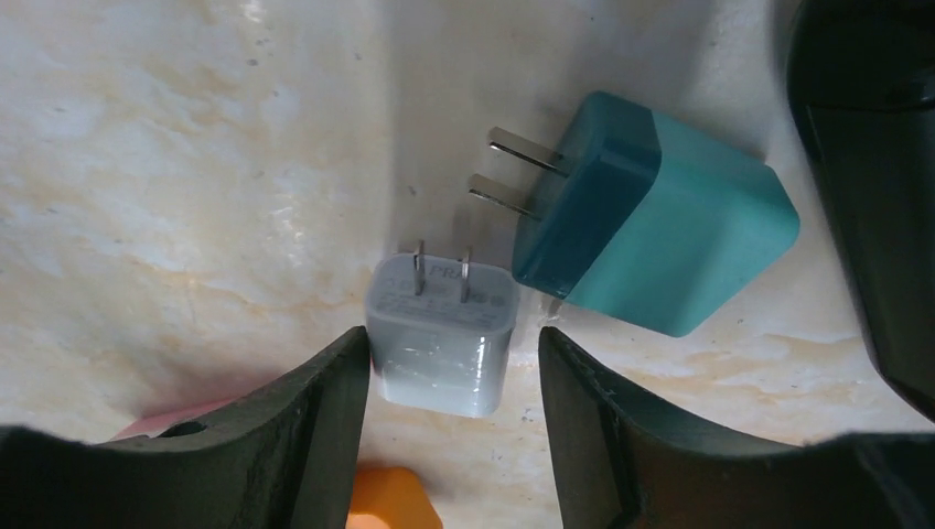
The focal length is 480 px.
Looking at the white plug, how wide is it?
3.8 cm

